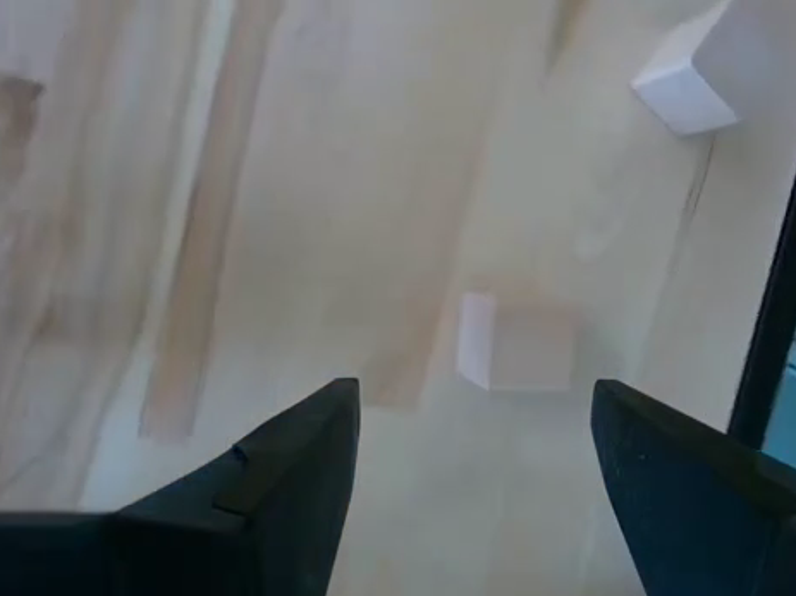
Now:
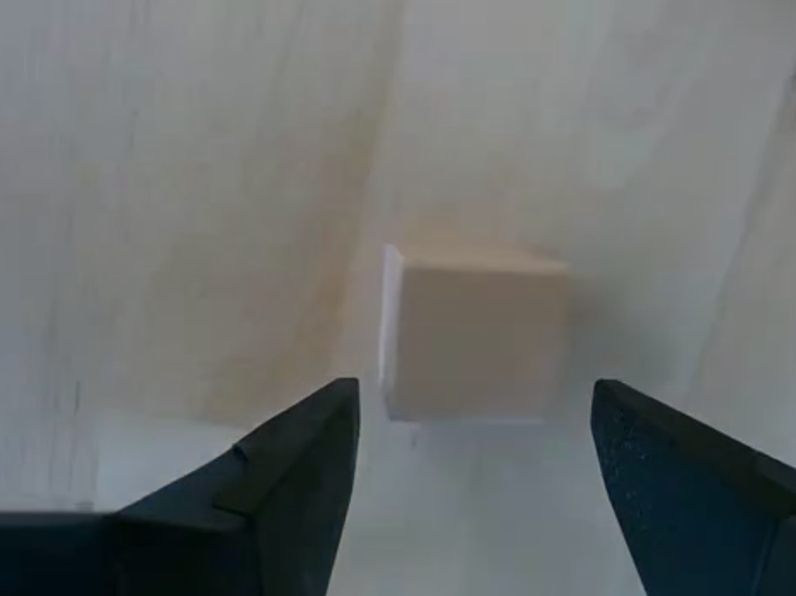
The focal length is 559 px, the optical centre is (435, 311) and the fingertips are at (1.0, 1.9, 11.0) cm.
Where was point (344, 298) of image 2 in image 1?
[439, 324]
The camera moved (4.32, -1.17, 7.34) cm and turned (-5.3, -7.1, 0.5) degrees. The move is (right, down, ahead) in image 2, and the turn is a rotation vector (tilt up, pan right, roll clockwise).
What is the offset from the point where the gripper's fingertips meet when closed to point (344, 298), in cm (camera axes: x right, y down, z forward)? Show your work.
Same point in image 1: (439, 324)
Lens distortion: small
Without the rotation = (439, 324) rotated by (5.3, 7.1, -0.5) degrees = (509, 272)
Shift in x = 509 - 344 = 165 px
Pixels from centre = 509 - 435 = 74 px
Depth = (focal length * move right - pixels from centre * move ahead) / shift = (559 * 4.32 - 74 * 7.34) / 165 = (2414.88 - 543.16) / 165 = 1871.72 / 165 = 11.3 cm
Right of the camera = (x - centre x) * depth / focal length = (344 - 435) * 11.3 / 559 = -1.8 cm
Down from the camera = (y - centre y) * depth / focal length = (298 - 311) * 11.3 / 559 = -0.3 cm
From the fingertips = (right, down, depth) - fingertips = (-1.8, -0.3, 11.3) - (1.0, 1.9, 11.0) = (-2.8, -2.2, 0.3) cm
Would closing now pinch that exact spot? no
